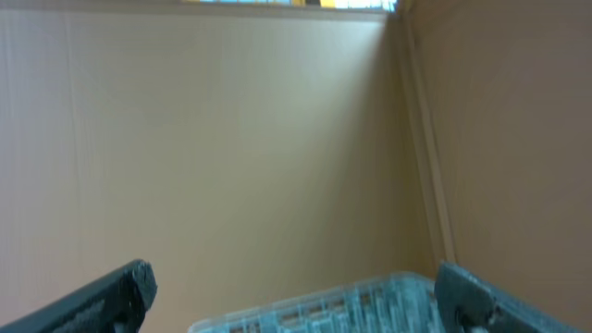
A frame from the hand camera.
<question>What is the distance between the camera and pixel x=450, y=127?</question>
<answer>66.9 centimetres or so.</answer>
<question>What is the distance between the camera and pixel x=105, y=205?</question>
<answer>54.9 centimetres or so.</answer>
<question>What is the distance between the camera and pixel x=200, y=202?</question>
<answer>59.4 centimetres or so.</answer>
